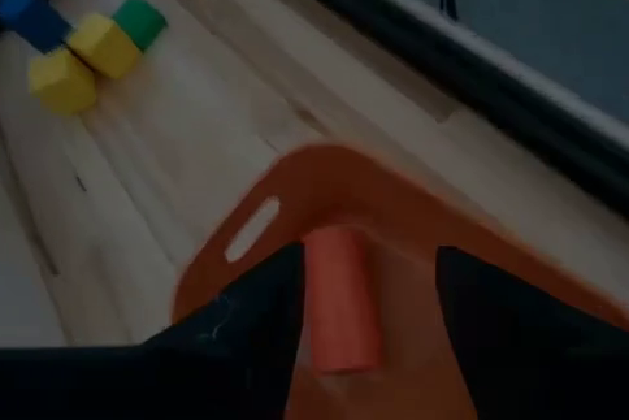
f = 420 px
1. Looking down the gripper's axis, how far ahead of the tips is the orange block in mm? Format: JSON
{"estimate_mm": 62}
2. Please report the up or down distance, in the wrist camera image, between the gripper's pointing line and the orange block. In mm, please. Format: JSON Positive means up.
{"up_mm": -57}
3. Quick one: lateral offset from the jaws to the orange block in mm? Format: JSON Positive means right.
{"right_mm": -8}
